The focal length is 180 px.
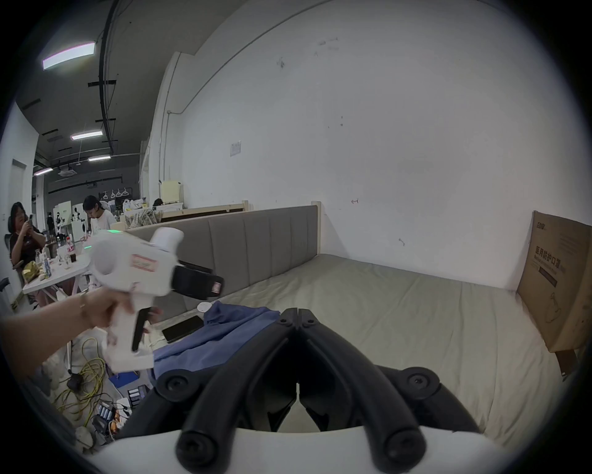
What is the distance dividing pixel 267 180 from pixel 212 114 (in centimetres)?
174.9

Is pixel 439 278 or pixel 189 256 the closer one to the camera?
pixel 189 256

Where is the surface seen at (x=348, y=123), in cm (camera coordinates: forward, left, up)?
(100.1, -36.3, 77.3)

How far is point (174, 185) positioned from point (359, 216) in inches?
146.03

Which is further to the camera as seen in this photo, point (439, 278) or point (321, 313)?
point (439, 278)

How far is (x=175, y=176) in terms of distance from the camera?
10.993ft

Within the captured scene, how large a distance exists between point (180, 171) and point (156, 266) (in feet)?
13.374

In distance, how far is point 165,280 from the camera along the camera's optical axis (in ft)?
0.621

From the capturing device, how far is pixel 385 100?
802mm

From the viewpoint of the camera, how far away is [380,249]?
41.55 inches

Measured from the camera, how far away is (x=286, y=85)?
121.6 cm

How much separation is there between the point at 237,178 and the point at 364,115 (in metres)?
1.463

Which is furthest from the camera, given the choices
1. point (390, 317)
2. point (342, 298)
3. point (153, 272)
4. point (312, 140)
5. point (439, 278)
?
point (312, 140)

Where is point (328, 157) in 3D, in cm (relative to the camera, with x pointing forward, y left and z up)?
(115.7, -23.5, 57.0)

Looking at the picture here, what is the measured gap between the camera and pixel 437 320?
1.546ft

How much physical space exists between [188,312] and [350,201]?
1105 millimetres

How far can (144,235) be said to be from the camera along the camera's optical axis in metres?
0.456

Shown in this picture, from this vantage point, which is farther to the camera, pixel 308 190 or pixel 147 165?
pixel 147 165

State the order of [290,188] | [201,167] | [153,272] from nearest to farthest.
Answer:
[153,272] < [290,188] < [201,167]

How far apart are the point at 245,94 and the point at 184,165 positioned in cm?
218.7

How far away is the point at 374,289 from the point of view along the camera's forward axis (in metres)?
0.754

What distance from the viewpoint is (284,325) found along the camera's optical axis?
0.290 ft

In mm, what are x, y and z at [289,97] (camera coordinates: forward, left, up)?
(1233, 55, 1238)
